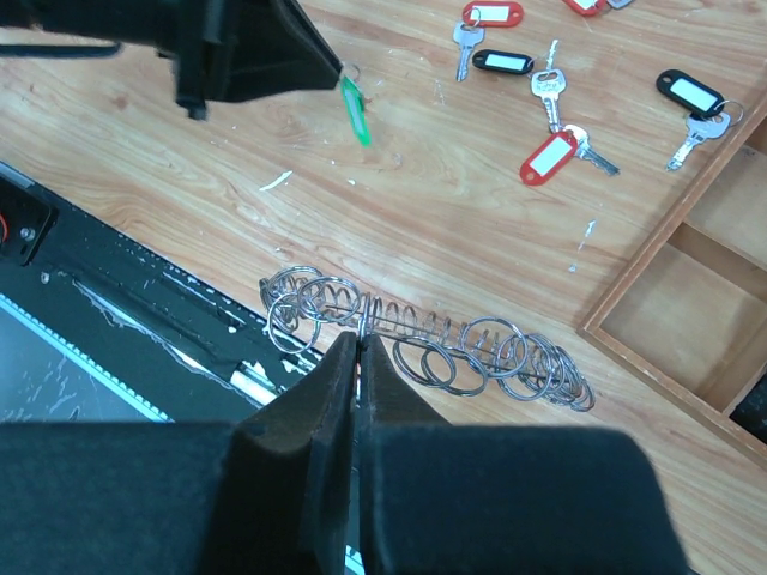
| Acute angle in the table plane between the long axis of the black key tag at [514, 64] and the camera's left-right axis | 20° |
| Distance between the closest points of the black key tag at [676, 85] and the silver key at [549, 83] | 6 cm |
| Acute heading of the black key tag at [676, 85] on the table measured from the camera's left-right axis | 44° |
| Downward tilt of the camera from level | 73° |
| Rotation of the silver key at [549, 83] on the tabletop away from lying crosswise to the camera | 84° |
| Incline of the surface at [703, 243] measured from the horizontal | 88° |
